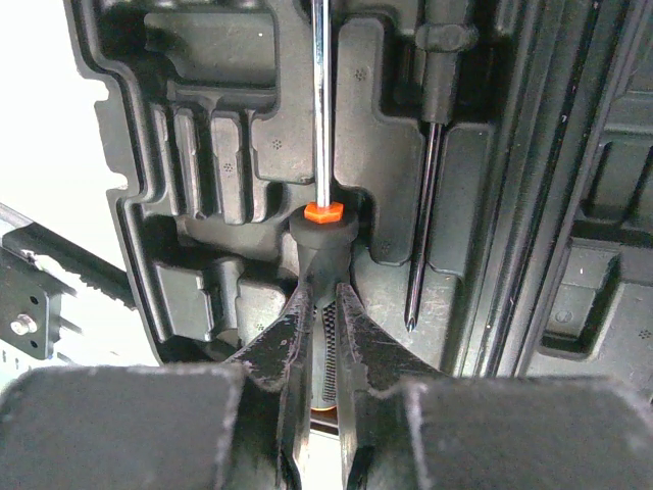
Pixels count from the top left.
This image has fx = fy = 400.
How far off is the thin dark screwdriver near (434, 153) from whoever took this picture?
4.9 in or so.
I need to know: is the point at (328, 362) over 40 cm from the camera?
No
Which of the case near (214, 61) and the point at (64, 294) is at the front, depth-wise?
The closer one is the case near (214, 61).
